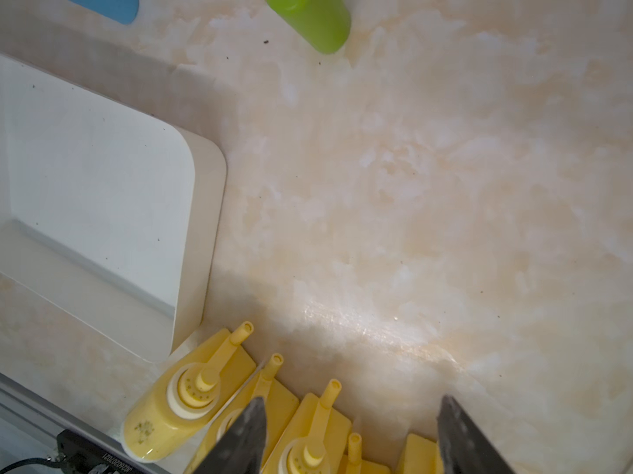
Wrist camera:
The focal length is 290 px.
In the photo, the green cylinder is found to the left of the gripper.
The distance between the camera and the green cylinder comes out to 0.157 m.
